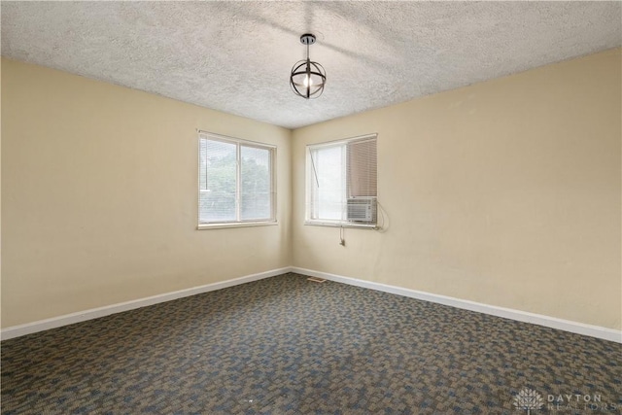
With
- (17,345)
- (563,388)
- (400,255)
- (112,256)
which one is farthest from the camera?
(400,255)

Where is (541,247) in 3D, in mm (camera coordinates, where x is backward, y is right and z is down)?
(-3182, 2305, 398)

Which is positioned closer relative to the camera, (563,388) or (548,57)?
(563,388)

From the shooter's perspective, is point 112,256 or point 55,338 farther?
point 112,256

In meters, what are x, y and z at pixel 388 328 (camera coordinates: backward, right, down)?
(-3.10, 0.75, 1.17)

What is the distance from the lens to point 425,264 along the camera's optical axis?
401 centimetres

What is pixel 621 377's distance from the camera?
2.21 meters

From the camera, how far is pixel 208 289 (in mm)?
4391

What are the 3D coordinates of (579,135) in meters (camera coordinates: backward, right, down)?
(-2.96, 2.50, -0.67)

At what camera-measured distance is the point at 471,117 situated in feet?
11.9

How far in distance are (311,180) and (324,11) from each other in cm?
330

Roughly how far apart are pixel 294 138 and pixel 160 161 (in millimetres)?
2344

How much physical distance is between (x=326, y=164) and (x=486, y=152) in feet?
7.86

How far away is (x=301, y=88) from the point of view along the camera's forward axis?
140 inches

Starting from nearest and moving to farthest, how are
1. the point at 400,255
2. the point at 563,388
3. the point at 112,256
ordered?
the point at 563,388 < the point at 112,256 < the point at 400,255

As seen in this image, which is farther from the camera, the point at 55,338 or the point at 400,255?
the point at 400,255

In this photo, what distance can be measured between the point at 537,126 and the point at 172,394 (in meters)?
3.91

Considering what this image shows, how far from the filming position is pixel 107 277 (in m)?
3.51

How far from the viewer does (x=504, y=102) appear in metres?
3.39

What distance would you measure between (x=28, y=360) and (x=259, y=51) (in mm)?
3114

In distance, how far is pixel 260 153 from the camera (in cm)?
521

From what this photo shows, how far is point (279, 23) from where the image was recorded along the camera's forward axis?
2408 millimetres

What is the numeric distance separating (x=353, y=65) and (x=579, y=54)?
6.69 ft
